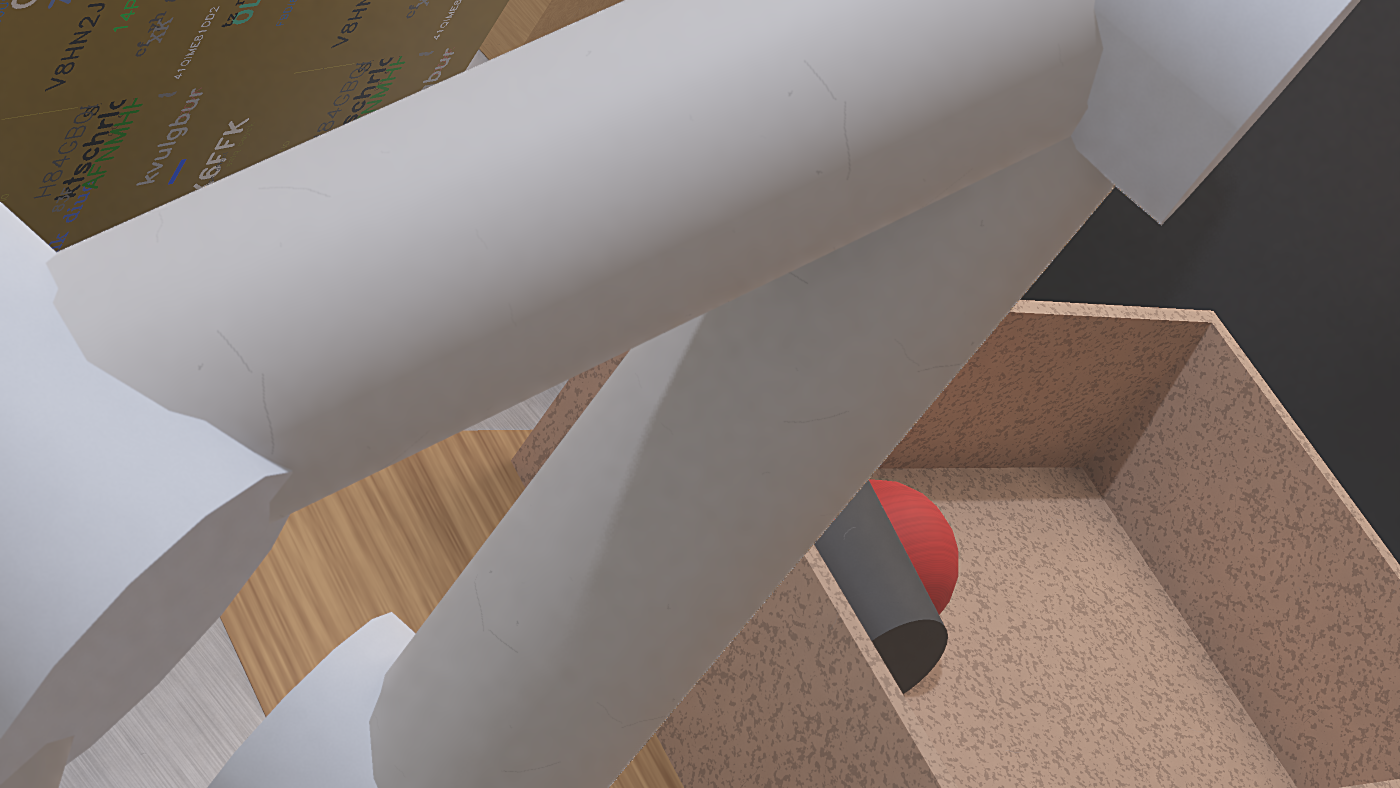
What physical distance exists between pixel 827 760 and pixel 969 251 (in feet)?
1.38

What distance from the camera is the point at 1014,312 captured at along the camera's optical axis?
4.240 feet

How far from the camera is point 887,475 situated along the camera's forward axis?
53.29 inches

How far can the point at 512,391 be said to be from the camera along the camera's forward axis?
60.2 cm

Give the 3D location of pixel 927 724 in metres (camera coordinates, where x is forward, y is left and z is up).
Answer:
(1.227, -0.105, -0.153)

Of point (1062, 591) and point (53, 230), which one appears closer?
point (1062, 591)

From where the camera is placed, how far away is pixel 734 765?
3.581ft

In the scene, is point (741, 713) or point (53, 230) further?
point (53, 230)

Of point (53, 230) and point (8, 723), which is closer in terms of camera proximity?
point (8, 723)

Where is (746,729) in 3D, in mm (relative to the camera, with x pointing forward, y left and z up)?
(1086, -19, -137)

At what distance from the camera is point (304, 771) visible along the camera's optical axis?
790 mm

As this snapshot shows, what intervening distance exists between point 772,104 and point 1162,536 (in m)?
0.86

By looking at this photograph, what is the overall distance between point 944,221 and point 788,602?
1.381 ft

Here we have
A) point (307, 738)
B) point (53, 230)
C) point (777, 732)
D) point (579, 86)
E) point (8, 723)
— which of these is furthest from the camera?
point (53, 230)

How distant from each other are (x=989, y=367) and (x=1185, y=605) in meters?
0.19

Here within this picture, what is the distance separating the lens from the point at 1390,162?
1462 mm

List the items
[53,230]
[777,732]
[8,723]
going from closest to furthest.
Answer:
1. [8,723]
2. [777,732]
3. [53,230]

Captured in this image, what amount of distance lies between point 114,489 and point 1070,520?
933 millimetres

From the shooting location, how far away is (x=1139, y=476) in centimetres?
143.1

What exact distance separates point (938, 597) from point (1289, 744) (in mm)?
263

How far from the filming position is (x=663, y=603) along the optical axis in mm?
735

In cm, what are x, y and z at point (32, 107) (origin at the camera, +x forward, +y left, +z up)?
(138.5, 34.8, 14.9)

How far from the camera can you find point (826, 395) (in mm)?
696
